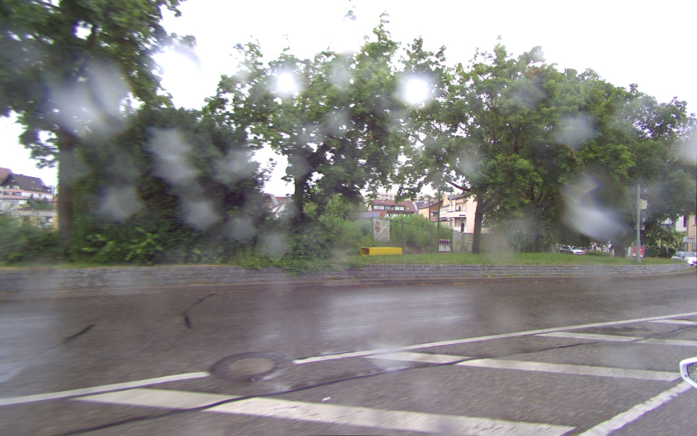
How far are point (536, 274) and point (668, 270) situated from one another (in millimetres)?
8857

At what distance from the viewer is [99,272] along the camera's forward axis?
270 inches

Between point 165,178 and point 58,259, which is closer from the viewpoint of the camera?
point 165,178

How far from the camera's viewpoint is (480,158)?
13.5m

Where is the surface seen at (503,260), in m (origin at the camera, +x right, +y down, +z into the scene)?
(4.73, 1.19, 11.08)

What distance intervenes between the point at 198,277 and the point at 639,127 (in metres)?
34.3

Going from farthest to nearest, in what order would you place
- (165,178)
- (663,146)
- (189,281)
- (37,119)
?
(663,146) > (37,119) > (165,178) > (189,281)

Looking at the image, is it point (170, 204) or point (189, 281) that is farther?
point (170, 204)

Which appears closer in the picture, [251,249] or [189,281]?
[189,281]

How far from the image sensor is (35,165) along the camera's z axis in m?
8.24

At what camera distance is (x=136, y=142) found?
7.52 m

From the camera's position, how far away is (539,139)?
14.3 meters

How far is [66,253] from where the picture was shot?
8458mm

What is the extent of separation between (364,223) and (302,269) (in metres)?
13.1

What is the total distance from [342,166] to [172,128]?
3788 mm

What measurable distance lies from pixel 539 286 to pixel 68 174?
11.8 meters

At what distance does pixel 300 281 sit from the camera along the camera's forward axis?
26.3ft

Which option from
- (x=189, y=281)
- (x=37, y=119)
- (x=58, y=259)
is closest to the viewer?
(x=189, y=281)

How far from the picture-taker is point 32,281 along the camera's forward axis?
249 inches

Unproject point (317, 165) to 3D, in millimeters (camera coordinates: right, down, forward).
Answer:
(-785, -1245, 8383)

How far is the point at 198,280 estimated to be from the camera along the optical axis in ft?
24.4

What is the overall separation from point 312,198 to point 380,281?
2.88 meters

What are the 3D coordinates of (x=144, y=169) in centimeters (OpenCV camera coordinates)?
(-441, -104, 763)
